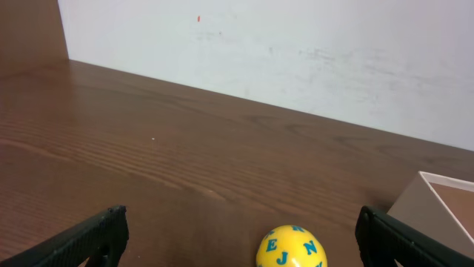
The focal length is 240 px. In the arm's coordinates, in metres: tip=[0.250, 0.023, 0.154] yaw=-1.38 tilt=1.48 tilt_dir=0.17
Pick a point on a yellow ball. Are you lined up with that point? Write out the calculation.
Yellow ball: at (290, 248)
Where the gripper would land if it went straight down: below the picture
Gap right in the picture ≈ 0.066 m
Gap up in the picture ≈ 0.063 m
Picture right, in the arm's axes = (cos(yaw), sin(yaw)) = (cos(-1.38), sin(-1.38)) = (0.190, -0.982)
Picture up, in the arm's axes = (-sin(yaw), cos(yaw)) = (0.982, 0.190)
Move = gap right × picture right + gap up × picture up = 0.066 × (0.190, -0.982) + 0.063 × (0.982, 0.190) = (0.074, -0.053) m
New position = tip + move = (0.250, 0.023) + (0.074, -0.053) = (0.324, -0.030) m
Distance to move = √(0.074² + (-0.053)²) = 0.091 m
Lined up (within 0.02 m)? 0.091 ≥ 0.02, so no
